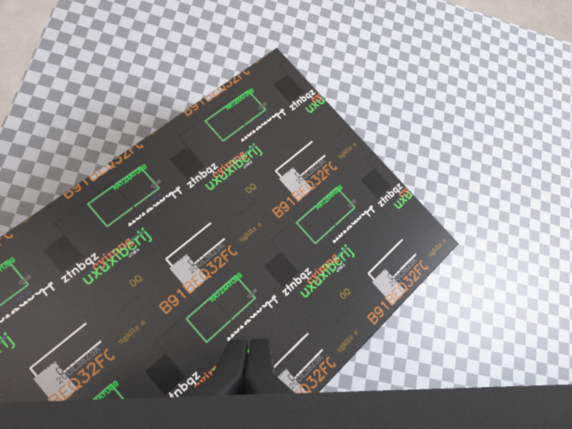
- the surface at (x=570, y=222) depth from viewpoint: 14.3 inches
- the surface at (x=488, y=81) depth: 15.1 inches
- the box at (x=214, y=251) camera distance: 8.3 inches
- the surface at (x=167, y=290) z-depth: 7.9 inches
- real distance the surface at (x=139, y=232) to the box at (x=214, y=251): 1.3 inches
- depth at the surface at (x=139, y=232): 8.1 inches
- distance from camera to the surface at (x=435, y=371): 12.1 inches
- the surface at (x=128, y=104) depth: 12.4 inches
